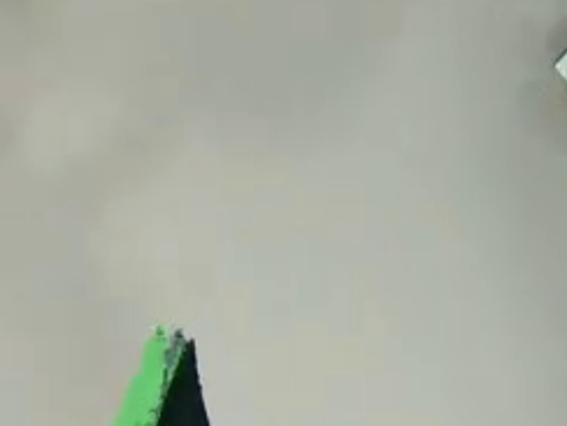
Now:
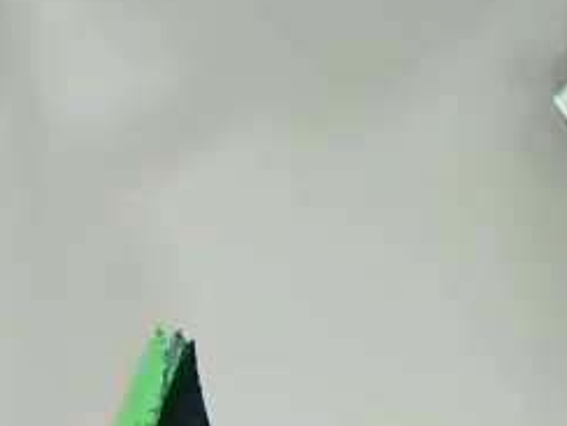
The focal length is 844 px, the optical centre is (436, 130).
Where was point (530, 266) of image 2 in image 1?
[546, 224]
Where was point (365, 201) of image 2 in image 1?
[392, 176]
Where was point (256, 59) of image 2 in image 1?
[283, 53]
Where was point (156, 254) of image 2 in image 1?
[201, 245]
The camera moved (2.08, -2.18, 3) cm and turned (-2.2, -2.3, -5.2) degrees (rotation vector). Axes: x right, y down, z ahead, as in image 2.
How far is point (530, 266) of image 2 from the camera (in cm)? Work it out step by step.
Same point in image 1: (546, 224)
Lens distortion: small
Without the rotation = (546, 224) rotated by (2.2, 2.3, 5.2) degrees = (573, 203)
Shift in y = 203 - 266 = -63 px
Pixels from centre = 203 - 130 = 73 px
Depth = (focal length * move down - pixels from centre * move ahead) / shift = (844 * (-2.18) - 73 * 3) / (-63) = (-1839.92 - 219) / (-63) = -2058.92 / (-63) = 32.7 cm
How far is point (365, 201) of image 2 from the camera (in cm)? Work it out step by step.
Same point in image 1: (392, 176)
Lens distortion: small
Without the rotation = (392, 176) rotated by (2.2, 2.3, 5.2) degrees = (423, 141)
Shift in y = 141 - 201 = -60 px
Pixels from centre = 141 - 130 = 11 px
Depth = (focal length * move down - pixels from centre * move ahead) / shift = (844 * (-2.18) - 11 * 3) / (-60) = (-1839.92 - 33) / (-60) = -1872.92 / (-60) = 31.2 cm
